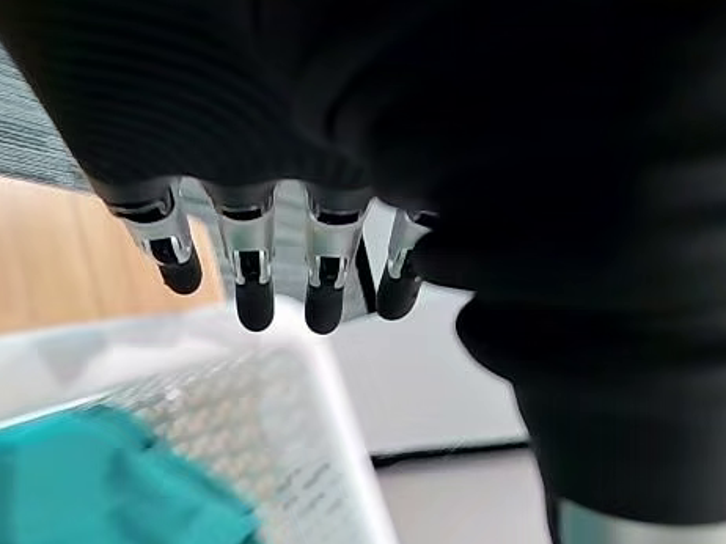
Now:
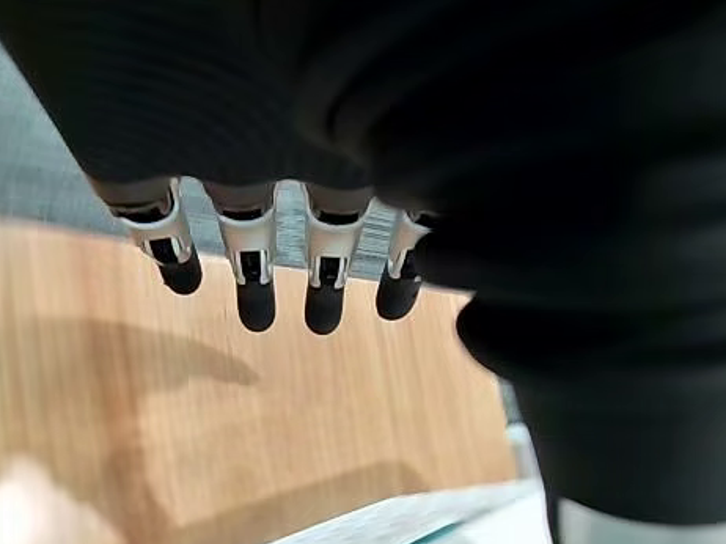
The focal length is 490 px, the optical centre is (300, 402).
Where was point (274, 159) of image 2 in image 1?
on the gripper
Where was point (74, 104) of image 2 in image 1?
on the gripper
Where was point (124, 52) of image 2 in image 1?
on the gripper
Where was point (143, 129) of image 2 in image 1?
on the gripper
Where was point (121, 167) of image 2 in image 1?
on the gripper
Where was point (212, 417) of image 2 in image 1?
out of view
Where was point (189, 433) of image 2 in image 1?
out of view
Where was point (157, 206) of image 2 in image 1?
on the gripper
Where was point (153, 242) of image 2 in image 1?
on the gripper
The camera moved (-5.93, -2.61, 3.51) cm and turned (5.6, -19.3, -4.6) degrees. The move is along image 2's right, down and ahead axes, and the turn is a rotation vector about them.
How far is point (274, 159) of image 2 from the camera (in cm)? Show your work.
In image 1: it moves with the camera, so can't triangulate
Estimated depth ≈ 7.7 cm
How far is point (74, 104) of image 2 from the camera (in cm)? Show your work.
In image 1: it moves with the camera, so can't triangulate
Estimated depth ≈ 7.0 cm
